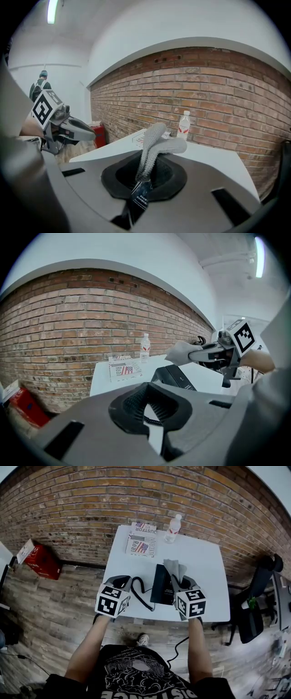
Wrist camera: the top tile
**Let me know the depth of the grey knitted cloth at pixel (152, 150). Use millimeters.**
Somewhere near 84 mm.

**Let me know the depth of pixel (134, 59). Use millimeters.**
Somewhere near 571 mm.

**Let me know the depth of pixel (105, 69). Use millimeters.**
Somewhere near 754 mm.

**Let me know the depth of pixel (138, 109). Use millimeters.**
Somewhere near 689 mm.

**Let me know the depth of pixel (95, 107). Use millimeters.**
Somewhere near 1559 mm.

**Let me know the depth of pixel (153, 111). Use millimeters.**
Somewhere near 593 mm.

